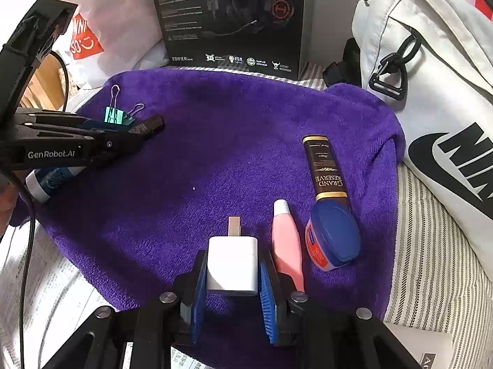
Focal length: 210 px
Which of the blue-lidded jar or the white plug charger could be slid left, as the camera sees it, without getting any closer to the other?
1: the blue-lidded jar
2: the white plug charger
2

For an observer opposite the camera and looking at it, does the blue-lidded jar appear to the right of the white plug charger?
1: no
2: yes
1

